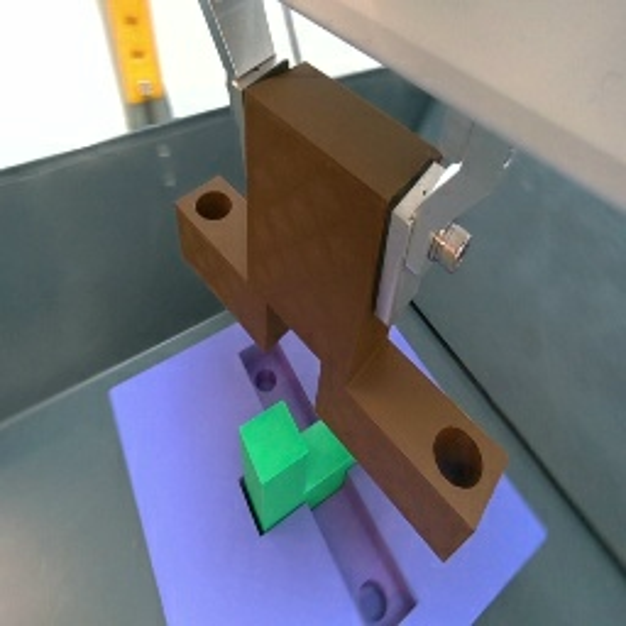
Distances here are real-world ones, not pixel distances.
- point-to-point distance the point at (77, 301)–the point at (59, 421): 8.1 centimeters
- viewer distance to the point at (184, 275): 37.2 centimeters
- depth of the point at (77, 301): 32.6 centimeters
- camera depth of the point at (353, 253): 12.0 centimeters
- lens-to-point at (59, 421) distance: 33.1 centimeters
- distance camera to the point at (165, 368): 30.4 centimeters
